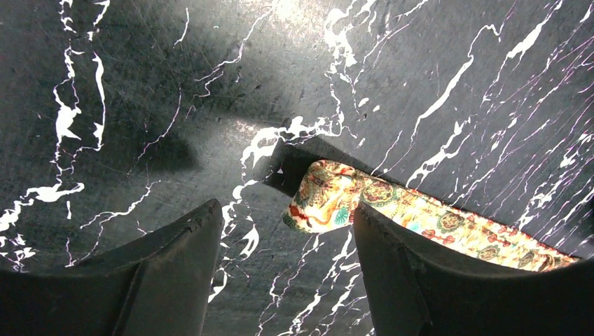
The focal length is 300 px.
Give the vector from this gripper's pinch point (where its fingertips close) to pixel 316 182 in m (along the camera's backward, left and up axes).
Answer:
(-0.012, -0.016, 0.012)

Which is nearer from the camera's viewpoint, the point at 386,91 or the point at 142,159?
the point at 142,159

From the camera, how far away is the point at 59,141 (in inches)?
5.21

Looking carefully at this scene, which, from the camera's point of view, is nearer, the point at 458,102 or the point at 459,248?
the point at 458,102

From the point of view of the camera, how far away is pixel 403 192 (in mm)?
226

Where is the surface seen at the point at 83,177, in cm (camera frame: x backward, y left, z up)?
(-14.5, 10.1, -0.3)

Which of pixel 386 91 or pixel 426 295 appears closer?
pixel 426 295

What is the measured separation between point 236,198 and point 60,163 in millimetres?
89

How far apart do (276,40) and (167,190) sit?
0.10 metres

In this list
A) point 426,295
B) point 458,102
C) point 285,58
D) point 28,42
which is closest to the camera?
point 426,295

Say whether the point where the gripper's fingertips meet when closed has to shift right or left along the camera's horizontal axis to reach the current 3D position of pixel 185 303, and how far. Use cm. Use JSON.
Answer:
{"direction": "left", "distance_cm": 3.2}

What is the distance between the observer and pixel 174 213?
17.4cm

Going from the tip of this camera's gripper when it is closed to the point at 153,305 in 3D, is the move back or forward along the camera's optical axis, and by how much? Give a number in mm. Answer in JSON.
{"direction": "back", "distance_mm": 74}

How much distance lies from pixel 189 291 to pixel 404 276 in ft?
0.23

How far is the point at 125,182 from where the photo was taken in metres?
0.15

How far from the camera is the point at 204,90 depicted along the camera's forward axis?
0.14 metres

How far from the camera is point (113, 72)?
0.13 meters

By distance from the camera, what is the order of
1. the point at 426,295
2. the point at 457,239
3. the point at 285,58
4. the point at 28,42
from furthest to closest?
the point at 457,239 > the point at 285,58 > the point at 28,42 > the point at 426,295

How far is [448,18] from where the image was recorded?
0.17 meters

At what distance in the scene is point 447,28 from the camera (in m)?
0.17

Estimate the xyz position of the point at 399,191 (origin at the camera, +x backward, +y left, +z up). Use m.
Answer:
(-0.224, -0.080, -0.015)

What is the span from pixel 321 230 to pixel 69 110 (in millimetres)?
136

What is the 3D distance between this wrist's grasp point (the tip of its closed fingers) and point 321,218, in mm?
30

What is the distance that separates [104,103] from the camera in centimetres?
13.1

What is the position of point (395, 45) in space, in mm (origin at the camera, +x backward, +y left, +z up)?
(-168, -58, 70)

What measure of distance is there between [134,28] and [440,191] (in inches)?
9.83

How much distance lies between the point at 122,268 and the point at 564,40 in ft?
0.99
